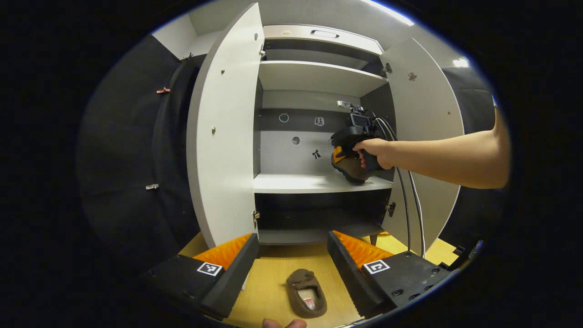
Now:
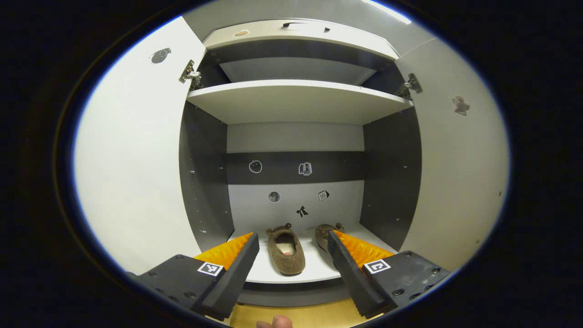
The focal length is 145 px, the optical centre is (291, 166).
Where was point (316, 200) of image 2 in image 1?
[327, 145]
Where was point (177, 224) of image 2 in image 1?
[250, 123]
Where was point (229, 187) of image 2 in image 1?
[262, 132]
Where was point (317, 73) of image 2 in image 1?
[329, 61]
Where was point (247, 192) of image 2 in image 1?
[276, 136]
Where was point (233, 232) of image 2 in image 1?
[260, 170]
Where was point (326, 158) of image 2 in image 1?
[334, 115]
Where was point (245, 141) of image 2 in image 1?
[277, 101]
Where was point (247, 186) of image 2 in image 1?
[276, 131]
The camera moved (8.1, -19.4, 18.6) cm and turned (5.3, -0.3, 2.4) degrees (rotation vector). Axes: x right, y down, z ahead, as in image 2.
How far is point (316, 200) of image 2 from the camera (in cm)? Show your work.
In image 1: (327, 145)
Lens distortion: too large to triangulate
Depth ≈ 50.4 cm
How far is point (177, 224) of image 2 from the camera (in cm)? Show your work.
In image 1: (250, 123)
Lens distortion: too large to triangulate
Depth ≈ 16.6 cm
